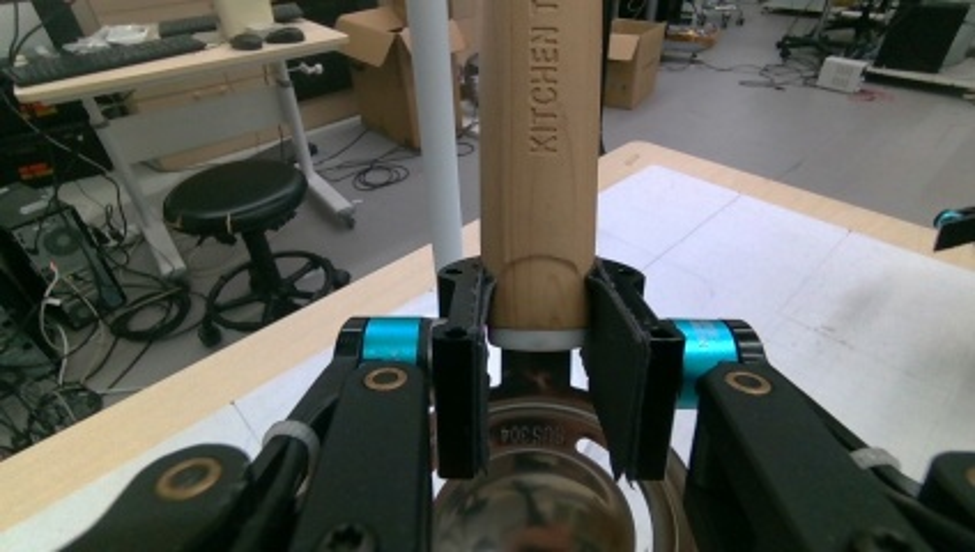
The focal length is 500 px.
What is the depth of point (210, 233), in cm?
105.4
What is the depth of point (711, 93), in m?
2.895
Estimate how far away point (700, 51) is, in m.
3.600
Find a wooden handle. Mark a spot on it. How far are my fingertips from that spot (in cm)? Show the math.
Where the fingertips would meet: at (533, 304), depth ≈ 11.2 cm
Wooden handle: at (539, 37), depth ≈ 9.3 cm
Ahead = object depth - fingertip depth = 9.3 - 11.2 = -1.9 cm
Right of the fingertips ≈ -0.1 cm
Down from the fingertips ≈ -5.1 cm
Straight-line distance = √(ahead² + right² + down²) = √((-1.9)² + (-0.1)² + (-5.1)²) = 5.4 cm
